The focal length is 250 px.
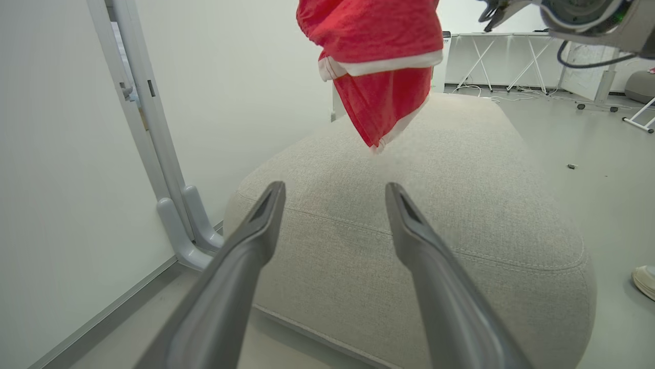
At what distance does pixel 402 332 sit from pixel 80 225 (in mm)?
557

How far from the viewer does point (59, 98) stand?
0.373 metres

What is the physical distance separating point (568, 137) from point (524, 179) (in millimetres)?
1724

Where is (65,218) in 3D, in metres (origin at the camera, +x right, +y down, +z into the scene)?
(-0.447, 0.070, 0.406)

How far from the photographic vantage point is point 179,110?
1.849 feet

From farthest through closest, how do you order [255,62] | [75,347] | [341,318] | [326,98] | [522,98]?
[522,98]
[326,98]
[255,62]
[75,347]
[341,318]

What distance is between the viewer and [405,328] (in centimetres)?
30.6

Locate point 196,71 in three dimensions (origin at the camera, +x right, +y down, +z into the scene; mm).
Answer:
(-309, -249, 583)

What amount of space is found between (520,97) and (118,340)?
10.903 ft

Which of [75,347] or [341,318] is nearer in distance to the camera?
[341,318]

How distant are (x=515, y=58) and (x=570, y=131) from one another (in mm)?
1297

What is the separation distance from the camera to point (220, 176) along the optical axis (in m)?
0.706

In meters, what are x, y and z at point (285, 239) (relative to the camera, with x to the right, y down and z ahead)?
(-0.060, 0.087, 0.354)

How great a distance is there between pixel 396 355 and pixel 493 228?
20.9 centimetres

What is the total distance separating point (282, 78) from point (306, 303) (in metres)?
0.754

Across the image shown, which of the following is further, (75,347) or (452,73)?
(452,73)

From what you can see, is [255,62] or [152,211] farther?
[255,62]

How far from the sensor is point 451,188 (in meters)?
0.348

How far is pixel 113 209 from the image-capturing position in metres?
0.476

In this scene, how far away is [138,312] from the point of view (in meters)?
0.547

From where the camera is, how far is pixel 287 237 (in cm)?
35.3

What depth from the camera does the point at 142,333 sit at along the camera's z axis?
0.504 metres

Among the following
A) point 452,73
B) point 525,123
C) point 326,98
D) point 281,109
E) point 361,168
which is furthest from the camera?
point 452,73
